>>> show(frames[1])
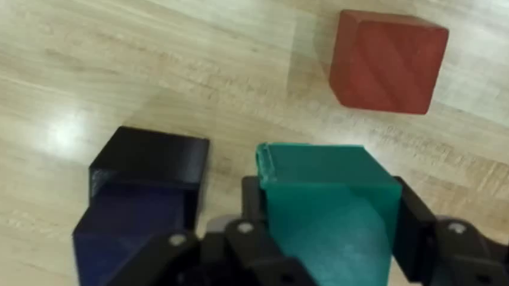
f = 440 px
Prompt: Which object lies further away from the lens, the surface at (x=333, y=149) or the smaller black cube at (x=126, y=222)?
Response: the smaller black cube at (x=126, y=222)

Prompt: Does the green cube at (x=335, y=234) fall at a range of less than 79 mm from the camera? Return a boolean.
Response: false

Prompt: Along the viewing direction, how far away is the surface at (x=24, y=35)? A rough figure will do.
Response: 291 mm

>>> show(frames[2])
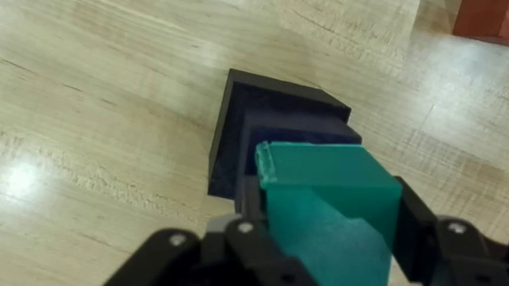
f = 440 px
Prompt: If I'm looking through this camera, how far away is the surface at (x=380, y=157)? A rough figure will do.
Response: 321 mm

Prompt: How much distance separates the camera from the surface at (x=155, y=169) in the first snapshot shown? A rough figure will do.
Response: 264 mm

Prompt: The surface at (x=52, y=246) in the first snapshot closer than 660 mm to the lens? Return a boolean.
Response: true

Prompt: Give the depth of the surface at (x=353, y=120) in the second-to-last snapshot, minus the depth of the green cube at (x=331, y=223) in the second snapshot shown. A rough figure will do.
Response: 160 mm

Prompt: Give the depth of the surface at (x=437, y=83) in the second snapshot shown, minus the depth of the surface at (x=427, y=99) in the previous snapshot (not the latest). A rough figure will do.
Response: 58 mm

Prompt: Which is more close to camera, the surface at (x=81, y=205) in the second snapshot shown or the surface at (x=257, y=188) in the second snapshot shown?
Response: the surface at (x=257, y=188) in the second snapshot shown

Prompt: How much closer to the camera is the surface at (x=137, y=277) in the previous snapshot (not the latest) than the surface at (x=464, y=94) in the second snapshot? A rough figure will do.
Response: 212 mm

